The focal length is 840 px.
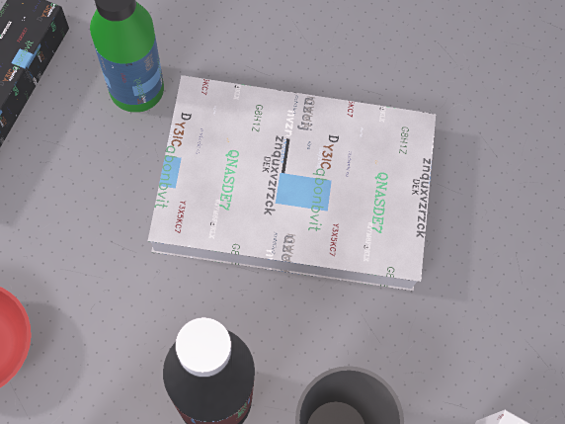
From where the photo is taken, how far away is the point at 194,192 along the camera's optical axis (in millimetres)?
703

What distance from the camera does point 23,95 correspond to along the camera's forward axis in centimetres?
74.5

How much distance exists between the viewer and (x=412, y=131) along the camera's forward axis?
0.732 m

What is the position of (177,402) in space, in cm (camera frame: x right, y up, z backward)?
(-6.7, -12.2, -53.5)

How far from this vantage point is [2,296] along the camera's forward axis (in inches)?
26.53

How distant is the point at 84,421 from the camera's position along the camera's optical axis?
66.6 cm

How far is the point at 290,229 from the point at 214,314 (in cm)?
9.5

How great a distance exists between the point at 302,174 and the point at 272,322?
0.128 m

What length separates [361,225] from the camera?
70.0cm

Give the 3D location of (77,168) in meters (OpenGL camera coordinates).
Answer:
(-0.179, 0.038, -0.739)

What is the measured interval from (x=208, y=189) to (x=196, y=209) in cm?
2.0

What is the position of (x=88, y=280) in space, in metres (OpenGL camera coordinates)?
(-0.163, -0.057, -0.705)

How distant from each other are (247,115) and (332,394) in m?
0.249

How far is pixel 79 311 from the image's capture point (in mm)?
696

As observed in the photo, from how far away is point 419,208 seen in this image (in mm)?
708

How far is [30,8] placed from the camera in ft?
2.454
